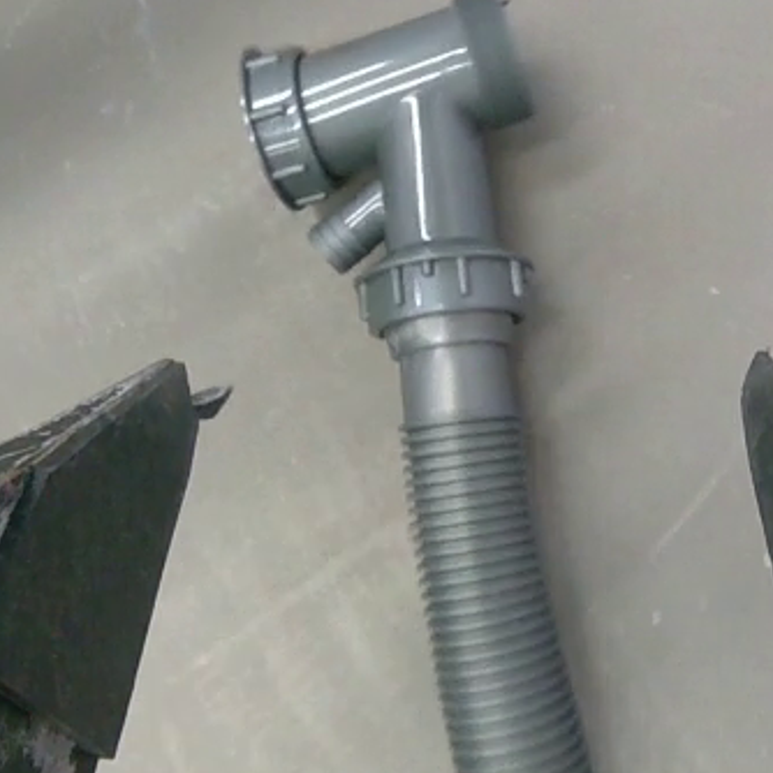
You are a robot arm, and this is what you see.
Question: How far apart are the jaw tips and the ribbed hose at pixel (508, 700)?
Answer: 7.8 in

